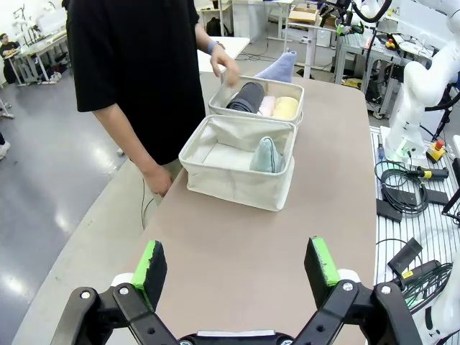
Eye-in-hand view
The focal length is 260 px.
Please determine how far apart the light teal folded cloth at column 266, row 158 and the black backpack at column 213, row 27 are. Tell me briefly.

I'd say 3.790 m.

